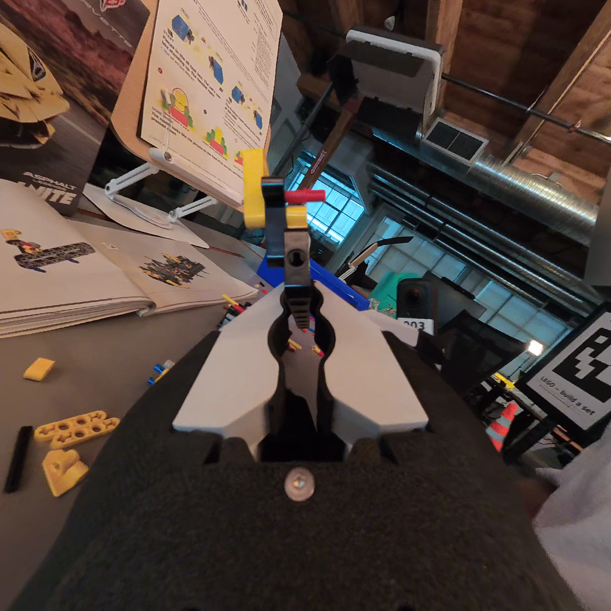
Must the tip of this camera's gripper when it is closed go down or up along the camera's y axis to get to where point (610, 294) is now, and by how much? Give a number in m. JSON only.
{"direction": "up", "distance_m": 0.118}

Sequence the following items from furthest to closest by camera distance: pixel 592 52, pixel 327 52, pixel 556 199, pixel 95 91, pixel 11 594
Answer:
pixel 327 52, pixel 556 199, pixel 592 52, pixel 95 91, pixel 11 594

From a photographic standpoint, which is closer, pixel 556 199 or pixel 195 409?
pixel 195 409

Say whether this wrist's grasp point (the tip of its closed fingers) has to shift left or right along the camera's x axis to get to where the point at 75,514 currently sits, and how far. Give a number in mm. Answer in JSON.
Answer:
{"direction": "left", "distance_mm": 45}

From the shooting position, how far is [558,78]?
2151mm

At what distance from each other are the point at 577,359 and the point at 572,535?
621 millimetres

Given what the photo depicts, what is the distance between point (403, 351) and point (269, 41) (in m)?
0.76

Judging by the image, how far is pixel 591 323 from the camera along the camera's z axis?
66.2 centimetres

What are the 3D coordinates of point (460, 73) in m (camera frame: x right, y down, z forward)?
(1.889, -2.825, 3.115)

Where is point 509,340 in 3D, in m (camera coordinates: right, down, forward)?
(0.924, 0.159, 1.159)

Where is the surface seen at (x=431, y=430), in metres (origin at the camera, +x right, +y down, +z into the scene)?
(0.031, 0.031, 0.063)

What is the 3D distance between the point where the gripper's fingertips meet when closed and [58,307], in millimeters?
192

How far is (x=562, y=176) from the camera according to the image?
3.31m

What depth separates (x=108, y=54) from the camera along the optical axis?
0.28 meters

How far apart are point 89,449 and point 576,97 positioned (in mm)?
4290

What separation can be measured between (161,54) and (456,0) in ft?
11.60

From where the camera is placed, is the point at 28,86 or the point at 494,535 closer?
the point at 494,535

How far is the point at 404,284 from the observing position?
300mm

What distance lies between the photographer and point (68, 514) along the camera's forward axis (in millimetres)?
117

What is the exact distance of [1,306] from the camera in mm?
172

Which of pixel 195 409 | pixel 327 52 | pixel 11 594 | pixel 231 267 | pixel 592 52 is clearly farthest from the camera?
pixel 327 52

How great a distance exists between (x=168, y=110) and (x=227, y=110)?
13.8 centimetres

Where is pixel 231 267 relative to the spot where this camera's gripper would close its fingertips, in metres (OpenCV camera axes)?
(-0.174, -0.076, 0.450)

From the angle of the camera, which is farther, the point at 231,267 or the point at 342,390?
the point at 231,267

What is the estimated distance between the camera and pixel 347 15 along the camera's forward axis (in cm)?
302.0

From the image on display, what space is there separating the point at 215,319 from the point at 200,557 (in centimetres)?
32.1

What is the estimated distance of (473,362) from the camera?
1224mm
